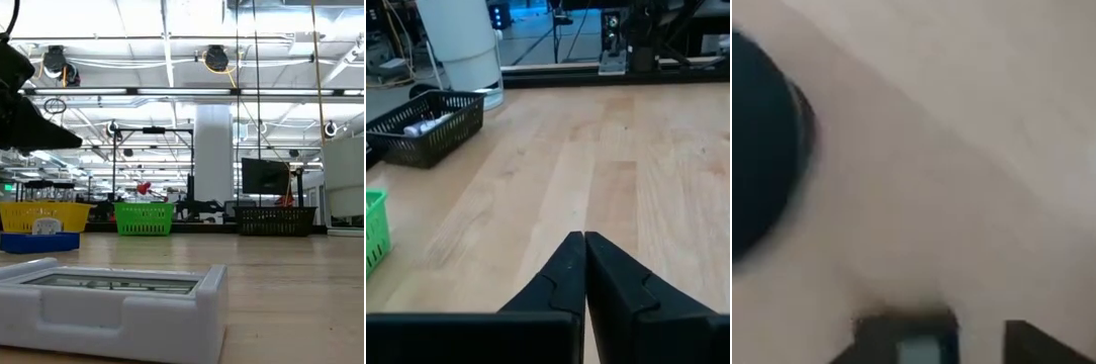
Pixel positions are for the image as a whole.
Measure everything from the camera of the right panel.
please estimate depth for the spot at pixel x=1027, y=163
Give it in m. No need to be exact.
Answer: 0.20 m
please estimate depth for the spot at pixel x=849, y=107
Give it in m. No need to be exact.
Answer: 0.20 m
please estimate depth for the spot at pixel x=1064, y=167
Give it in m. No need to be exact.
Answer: 0.21 m
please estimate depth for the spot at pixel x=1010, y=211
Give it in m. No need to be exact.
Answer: 0.21 m
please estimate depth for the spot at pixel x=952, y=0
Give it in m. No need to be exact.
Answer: 0.20 m
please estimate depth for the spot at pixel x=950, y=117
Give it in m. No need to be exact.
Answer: 0.20 m
